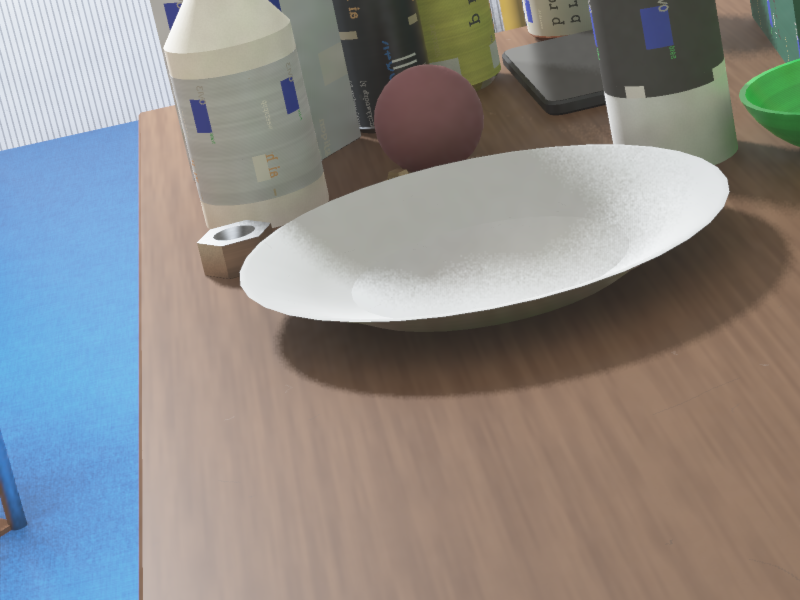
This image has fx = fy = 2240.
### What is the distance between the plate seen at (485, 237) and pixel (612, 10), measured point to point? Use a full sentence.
Measured point to point, the plate seen at (485, 237) and pixel (612, 10) are 12.7 cm apart.

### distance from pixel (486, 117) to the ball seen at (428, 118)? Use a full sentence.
The Euclidean distance from pixel (486, 117) to the ball seen at (428, 118) measures 12.5 cm.

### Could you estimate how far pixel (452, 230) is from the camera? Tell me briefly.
Pixel (452, 230) has a depth from the camera of 105.3 cm.

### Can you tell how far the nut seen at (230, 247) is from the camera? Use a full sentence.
Judging by eye, the nut seen at (230, 247) is 106.1 cm from the camera.

